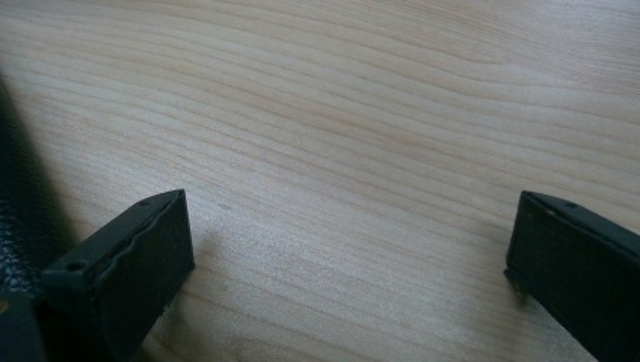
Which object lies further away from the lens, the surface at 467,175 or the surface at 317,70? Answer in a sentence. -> Between the surface at 317,70 and the surface at 467,175, the one that lies farther from the camera is the surface at 317,70.
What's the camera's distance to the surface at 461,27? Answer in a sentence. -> Relative to the camera, the surface at 461,27 sits at a depth of 14 centimeters.
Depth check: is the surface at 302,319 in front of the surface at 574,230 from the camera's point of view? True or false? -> False
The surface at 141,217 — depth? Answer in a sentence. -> The range from the camera to the surface at 141,217 is 7 centimeters.
